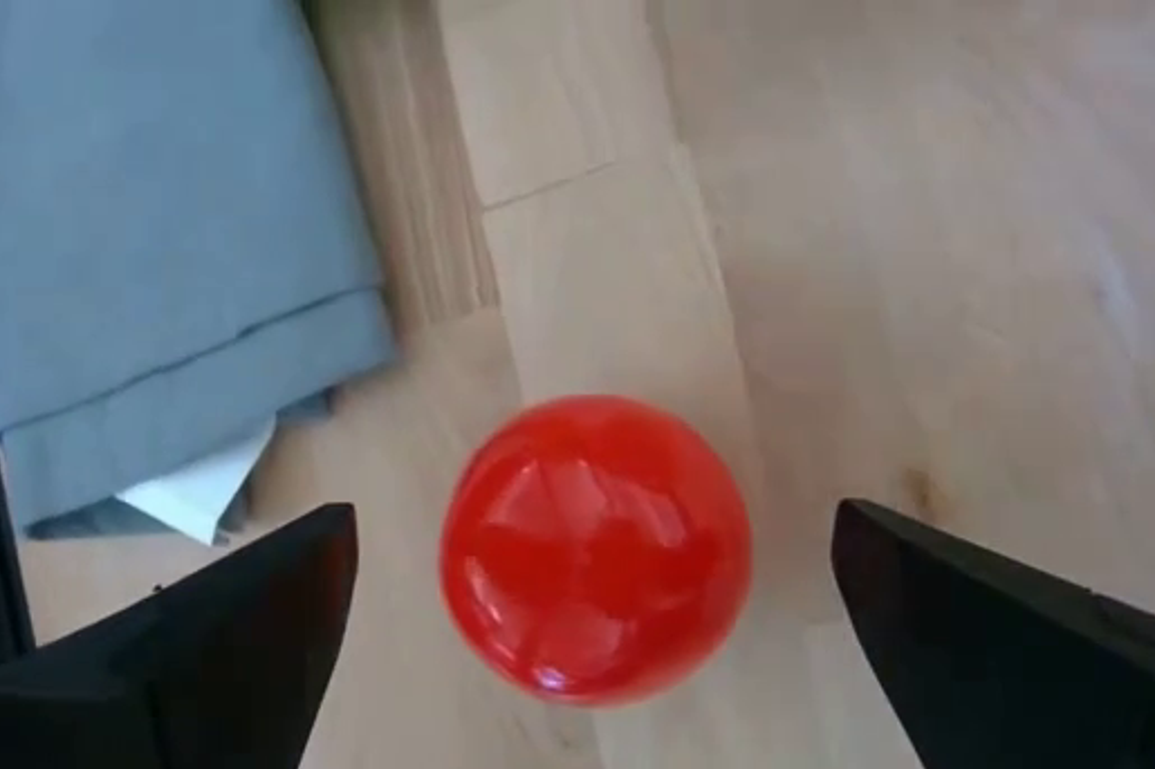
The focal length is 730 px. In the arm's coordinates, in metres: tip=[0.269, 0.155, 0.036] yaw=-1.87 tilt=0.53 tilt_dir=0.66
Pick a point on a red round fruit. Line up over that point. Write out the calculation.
Red round fruit: pixel (597, 523)
Spot straight below the gripper: (607, 518)
Error right in the picture ~ -0.002 m
Error up in the picture ~ -0.001 m
Picture right, in the arm's axes = (cos(yaw), sin(yaw)) = (cos(-1.87), sin(-1.87)) = (-0.295, -0.956)
Picture up, in the arm's axes = (-sin(yaw), cos(yaw)) = (0.956, -0.295)
Move = error right * picture right + error up * picture up = -0.002 * (-0.295, -0.956) + (-0.001) * (0.956, -0.295) = (0.000, 0.002) m
Goal = tip + move = (0.269, 0.155) + (0.000, 0.002) = (0.269, 0.157) m
Length of the move = sqrt(0.000**2 + 0.002**2) = 0.002 m
Lined up before the move (within 0.02 m)? 0.002 < 0.02, so yes
